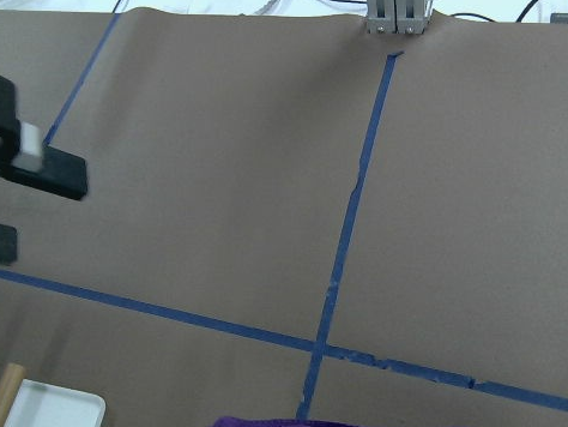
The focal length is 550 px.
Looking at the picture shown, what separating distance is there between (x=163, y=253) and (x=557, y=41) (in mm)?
472

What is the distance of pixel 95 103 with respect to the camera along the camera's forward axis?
0.709 metres

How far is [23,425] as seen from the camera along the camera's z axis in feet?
1.673

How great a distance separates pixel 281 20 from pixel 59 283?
414mm

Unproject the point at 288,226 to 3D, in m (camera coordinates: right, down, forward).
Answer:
(0.004, 0.013, 0.556)

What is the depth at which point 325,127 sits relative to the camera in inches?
23.89

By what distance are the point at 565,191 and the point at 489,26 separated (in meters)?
0.222

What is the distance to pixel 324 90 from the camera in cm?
63.3

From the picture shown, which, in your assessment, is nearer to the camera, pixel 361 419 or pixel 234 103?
pixel 361 419

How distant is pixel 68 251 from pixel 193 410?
0.771ft

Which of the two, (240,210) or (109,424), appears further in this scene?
(240,210)

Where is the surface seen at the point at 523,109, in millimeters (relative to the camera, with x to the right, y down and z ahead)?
(240, -104, 562)

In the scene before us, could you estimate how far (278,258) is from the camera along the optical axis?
539mm

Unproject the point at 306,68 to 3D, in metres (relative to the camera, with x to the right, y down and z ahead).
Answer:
(0.026, -0.170, 0.656)

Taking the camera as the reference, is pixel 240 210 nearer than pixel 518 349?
No

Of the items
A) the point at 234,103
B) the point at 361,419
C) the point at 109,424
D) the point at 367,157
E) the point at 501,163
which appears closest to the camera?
the point at 361,419

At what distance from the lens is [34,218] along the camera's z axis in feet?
2.082

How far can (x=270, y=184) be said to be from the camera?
0.586 metres

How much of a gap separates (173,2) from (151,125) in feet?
1.231

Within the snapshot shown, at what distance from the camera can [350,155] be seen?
58.1 centimetres

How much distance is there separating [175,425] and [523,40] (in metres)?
0.528

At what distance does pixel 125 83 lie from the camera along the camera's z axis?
0.714m

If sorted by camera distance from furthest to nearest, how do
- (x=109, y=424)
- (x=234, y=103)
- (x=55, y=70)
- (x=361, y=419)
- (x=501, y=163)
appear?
(x=55, y=70) > (x=234, y=103) > (x=501, y=163) > (x=109, y=424) > (x=361, y=419)
